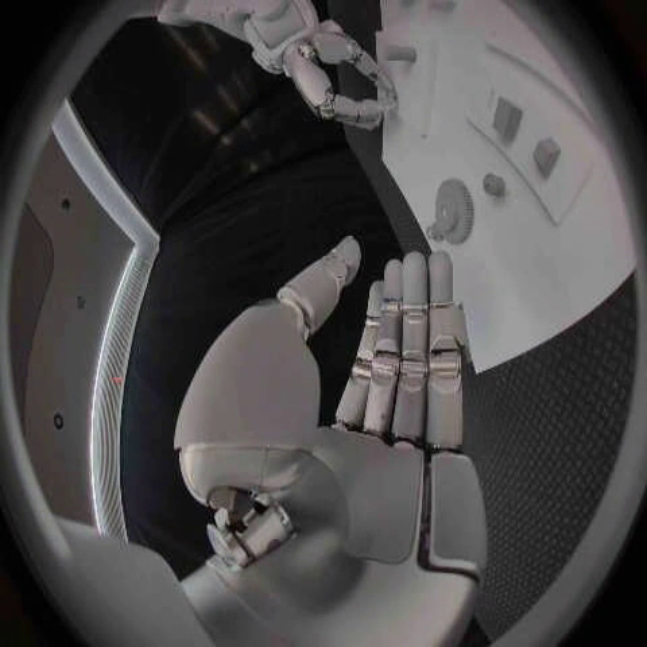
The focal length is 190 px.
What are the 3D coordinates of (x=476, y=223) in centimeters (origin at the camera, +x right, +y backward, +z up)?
(15.8, -14.0, 8.3)

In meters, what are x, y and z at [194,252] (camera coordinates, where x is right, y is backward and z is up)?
(-0.912, -1.027, 0.386)

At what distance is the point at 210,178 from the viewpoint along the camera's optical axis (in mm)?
1060

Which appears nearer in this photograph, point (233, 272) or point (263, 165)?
point (233, 272)

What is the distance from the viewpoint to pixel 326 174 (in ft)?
3.09

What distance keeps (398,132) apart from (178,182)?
5.529 ft

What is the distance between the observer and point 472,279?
0.17 metres

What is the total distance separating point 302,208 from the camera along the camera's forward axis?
2.991ft

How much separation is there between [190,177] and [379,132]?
1.52m

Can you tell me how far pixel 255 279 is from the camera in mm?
817

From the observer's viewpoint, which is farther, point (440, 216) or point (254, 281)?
point (254, 281)

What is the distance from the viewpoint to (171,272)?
3.316 ft

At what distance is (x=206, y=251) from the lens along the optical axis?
99.5 cm

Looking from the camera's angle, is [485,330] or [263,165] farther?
[263,165]

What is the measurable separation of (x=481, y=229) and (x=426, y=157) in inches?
4.66

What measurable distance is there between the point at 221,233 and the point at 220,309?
0.49 meters

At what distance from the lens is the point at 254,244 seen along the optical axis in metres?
0.90

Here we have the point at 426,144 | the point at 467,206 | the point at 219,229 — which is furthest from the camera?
the point at 219,229

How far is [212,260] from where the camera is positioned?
0.95m

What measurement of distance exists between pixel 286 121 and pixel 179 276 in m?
1.06

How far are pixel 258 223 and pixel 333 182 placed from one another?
1.545 feet

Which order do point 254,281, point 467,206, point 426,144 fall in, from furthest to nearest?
point 254,281 > point 426,144 > point 467,206

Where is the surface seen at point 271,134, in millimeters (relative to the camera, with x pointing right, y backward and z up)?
(-348, -887, 961)
